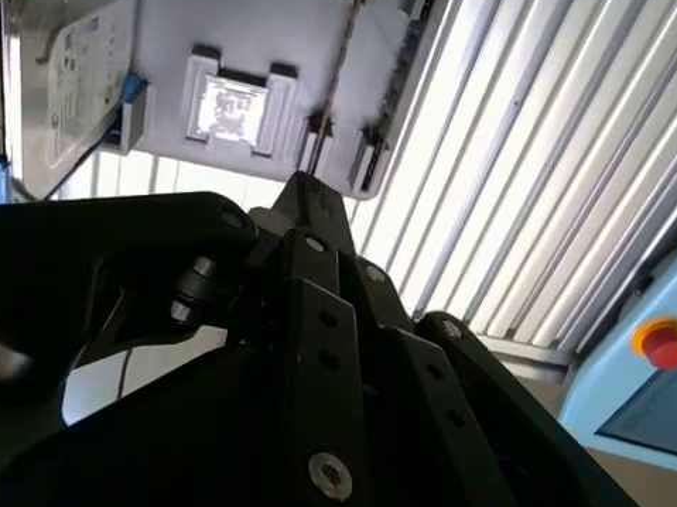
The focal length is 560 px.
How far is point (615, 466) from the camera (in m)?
0.498
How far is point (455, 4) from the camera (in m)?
0.318
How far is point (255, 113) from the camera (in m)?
0.339
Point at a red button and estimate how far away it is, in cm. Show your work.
Position in the image: (666, 346)
Endpoints: (652, 320), (671, 369)
Span in pixels = sqrt((671 - 652)^2 + (369 - 320)^2) = 53 px
Real span ≈ 3.5 cm
Depth = focal length * real span / span in pixels = 560 * 3.5 / 53 = 37.0 cm
